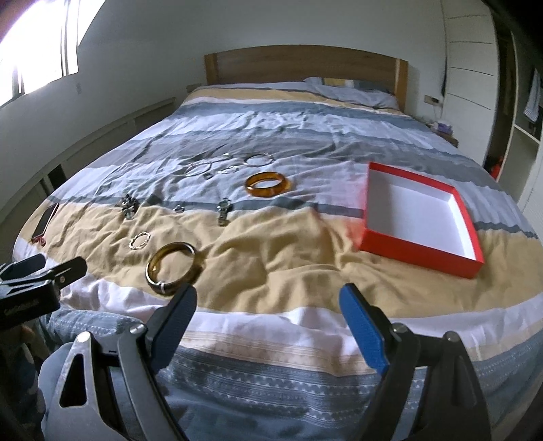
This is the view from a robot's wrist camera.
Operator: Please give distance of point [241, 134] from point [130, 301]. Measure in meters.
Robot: 0.579
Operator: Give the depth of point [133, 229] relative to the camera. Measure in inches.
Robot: 11.8
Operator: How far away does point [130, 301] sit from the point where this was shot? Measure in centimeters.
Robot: 19.5
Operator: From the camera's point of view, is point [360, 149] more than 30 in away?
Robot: No.
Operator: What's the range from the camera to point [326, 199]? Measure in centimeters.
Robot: 33.8
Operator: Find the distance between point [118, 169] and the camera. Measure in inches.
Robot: 19.1
